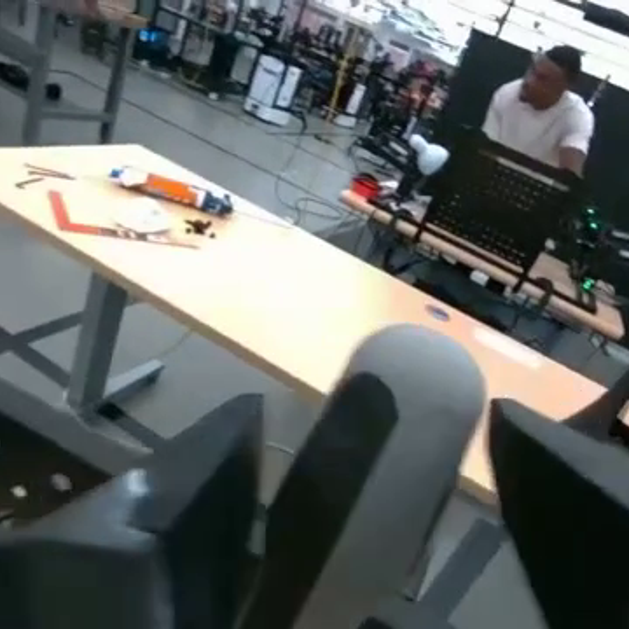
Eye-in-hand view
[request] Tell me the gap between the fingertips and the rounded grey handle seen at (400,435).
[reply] About 17 millimeters.
